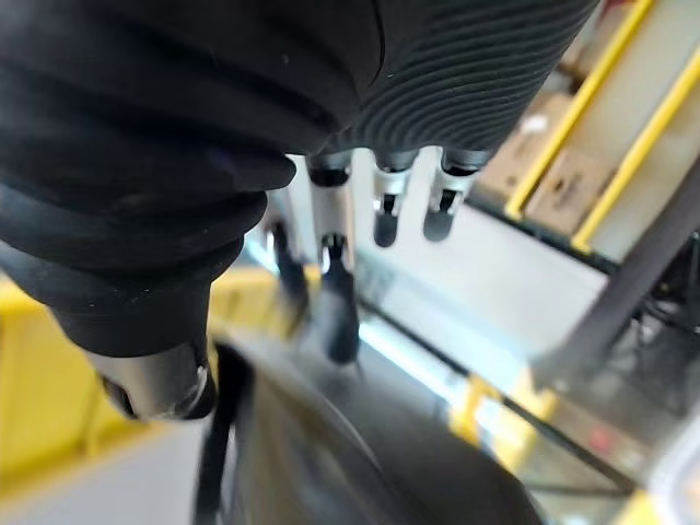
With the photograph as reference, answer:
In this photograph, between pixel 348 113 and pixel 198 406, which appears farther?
pixel 198 406

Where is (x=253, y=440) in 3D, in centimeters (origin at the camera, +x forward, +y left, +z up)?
(12.5, 3.3, -6.1)

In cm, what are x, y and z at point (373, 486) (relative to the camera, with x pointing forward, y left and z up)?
(12.1, -1.2, -7.6)

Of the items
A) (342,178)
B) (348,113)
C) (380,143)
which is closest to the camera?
(348,113)

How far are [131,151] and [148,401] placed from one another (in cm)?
7.0

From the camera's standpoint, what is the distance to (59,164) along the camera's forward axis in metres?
0.042

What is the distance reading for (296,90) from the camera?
2.11 inches

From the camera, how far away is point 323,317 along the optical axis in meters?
0.171

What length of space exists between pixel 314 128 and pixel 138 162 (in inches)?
1.22

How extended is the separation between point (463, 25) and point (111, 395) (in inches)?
4.65

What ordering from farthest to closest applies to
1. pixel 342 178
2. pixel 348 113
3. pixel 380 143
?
pixel 342 178 → pixel 380 143 → pixel 348 113

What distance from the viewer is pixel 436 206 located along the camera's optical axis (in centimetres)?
16.7

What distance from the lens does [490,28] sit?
6.3cm

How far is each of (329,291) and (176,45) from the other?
0.423 feet

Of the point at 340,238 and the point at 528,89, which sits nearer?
the point at 528,89

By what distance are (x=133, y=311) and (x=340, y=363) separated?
11.5cm

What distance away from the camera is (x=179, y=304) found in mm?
70

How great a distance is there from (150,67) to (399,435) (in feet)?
0.405

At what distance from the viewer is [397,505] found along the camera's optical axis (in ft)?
0.401

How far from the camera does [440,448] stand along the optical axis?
0.118 meters

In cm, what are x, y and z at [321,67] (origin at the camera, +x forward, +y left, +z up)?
(5.2, 0.3, 3.3)

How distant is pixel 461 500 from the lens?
0.373ft

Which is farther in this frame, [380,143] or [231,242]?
[380,143]
